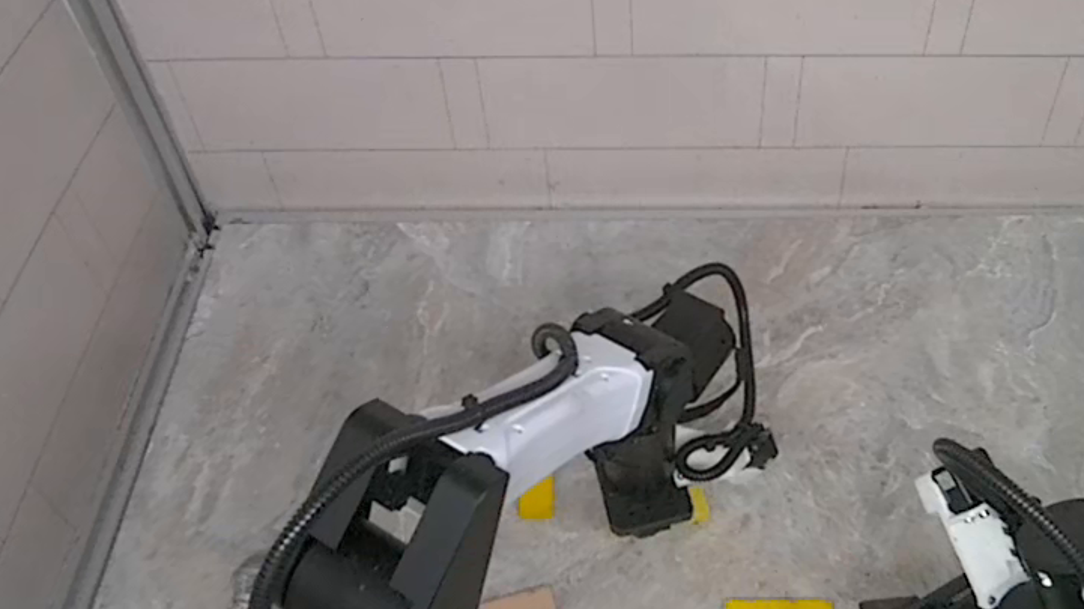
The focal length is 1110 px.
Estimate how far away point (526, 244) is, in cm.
120.3
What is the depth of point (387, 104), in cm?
114.8
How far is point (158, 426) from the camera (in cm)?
105.1
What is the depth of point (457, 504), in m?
0.548
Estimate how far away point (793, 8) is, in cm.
106.9
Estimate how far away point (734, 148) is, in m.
1.202
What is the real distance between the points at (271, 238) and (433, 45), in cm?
29.7
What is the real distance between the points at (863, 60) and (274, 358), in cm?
66.4
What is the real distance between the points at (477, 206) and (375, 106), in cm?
16.4
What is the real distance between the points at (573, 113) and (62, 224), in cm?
49.3
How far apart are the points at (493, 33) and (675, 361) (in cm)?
48.8
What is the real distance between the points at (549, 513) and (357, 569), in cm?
42.9
